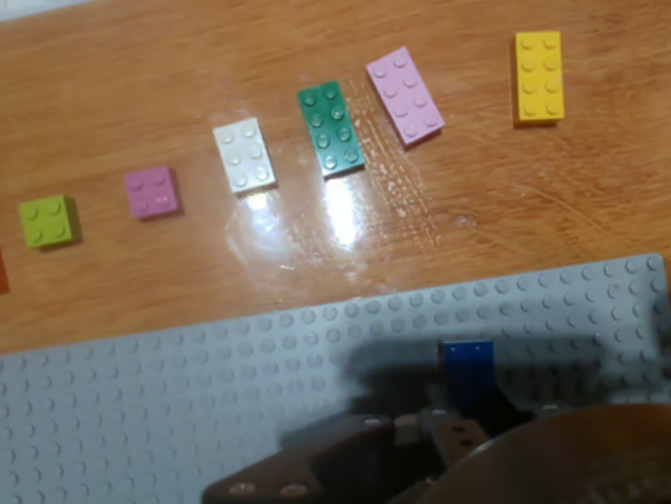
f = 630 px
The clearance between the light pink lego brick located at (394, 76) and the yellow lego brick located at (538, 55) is 2.7 centimetres.
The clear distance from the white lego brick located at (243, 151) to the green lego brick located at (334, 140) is 1.6 centimetres.
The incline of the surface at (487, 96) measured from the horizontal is 0°.
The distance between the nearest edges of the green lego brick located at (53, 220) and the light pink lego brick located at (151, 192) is 2.0 centimetres.
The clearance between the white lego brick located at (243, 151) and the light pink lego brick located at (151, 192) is 1.8 centimetres.
